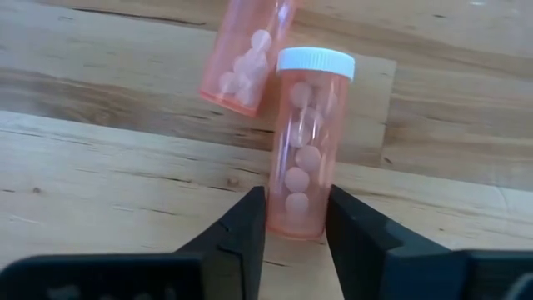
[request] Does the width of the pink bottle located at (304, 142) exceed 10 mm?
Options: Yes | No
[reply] Yes
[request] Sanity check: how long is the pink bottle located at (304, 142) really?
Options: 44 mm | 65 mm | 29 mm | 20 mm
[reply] 65 mm
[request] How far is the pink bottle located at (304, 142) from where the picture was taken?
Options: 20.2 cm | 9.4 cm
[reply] 9.4 cm
